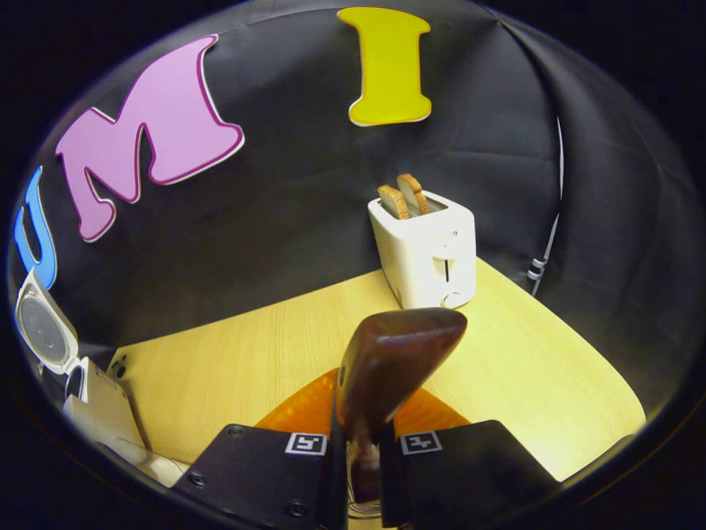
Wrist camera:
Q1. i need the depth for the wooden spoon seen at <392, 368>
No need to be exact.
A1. 6cm

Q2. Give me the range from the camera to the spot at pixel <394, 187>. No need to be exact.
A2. 41cm

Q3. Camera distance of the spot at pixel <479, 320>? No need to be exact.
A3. 31cm

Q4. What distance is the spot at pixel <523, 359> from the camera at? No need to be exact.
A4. 23cm

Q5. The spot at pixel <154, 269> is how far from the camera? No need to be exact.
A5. 32cm

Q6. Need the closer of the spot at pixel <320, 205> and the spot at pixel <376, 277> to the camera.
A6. the spot at pixel <320, 205>

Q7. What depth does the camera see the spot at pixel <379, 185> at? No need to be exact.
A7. 39cm

